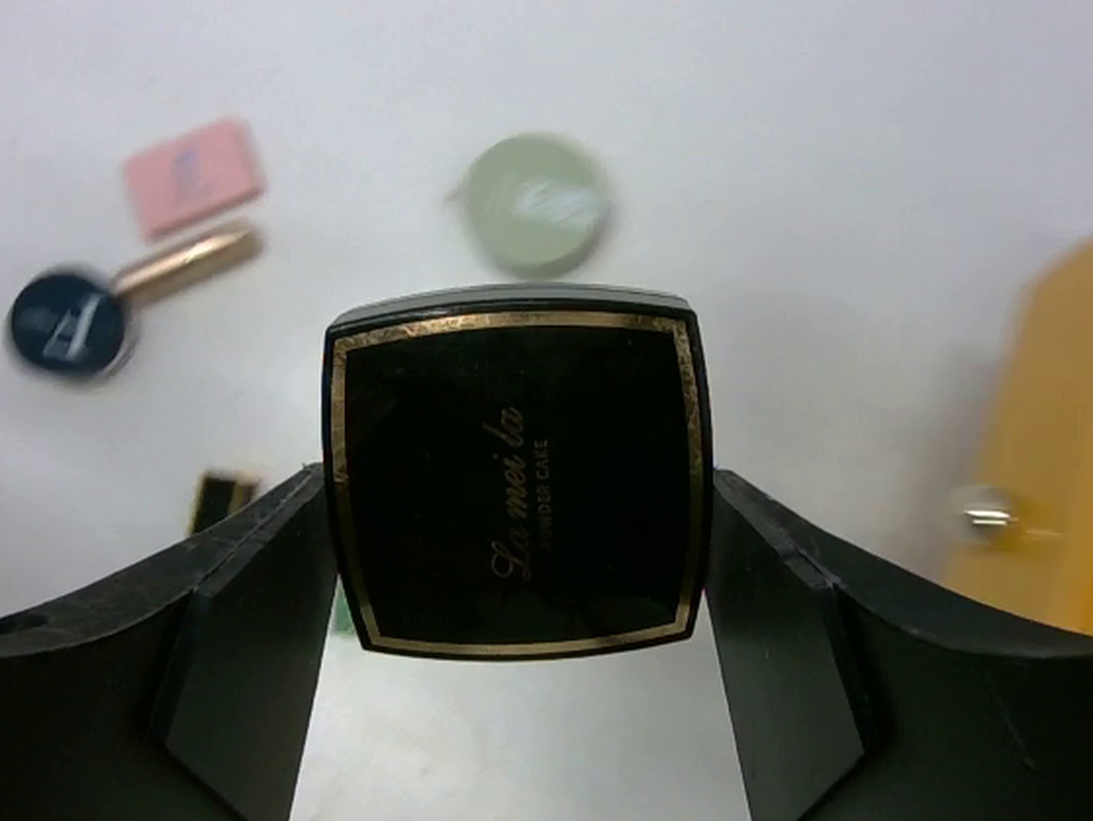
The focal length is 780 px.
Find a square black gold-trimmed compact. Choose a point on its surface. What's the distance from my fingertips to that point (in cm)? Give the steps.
Where the fingertips would meet: pixel (518, 481), depth: about 14.9 cm
Square black gold-trimmed compact: pixel (518, 430), depth: about 12.9 cm
Forward = object depth - fingertip depth = 12.9 - 14.9 = -2.0 cm
Right of the fingertips: about 0.0 cm
Down from the fingertips: about -1.1 cm
Straight-line distance = sqrt(forward^2 + right^2 + down^2) = sqrt((-2.0)^2 + 0.0^2 + (-1.1)^2) = 2.3 cm
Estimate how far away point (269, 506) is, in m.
0.119
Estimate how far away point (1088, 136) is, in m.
0.417
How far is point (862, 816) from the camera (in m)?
0.076
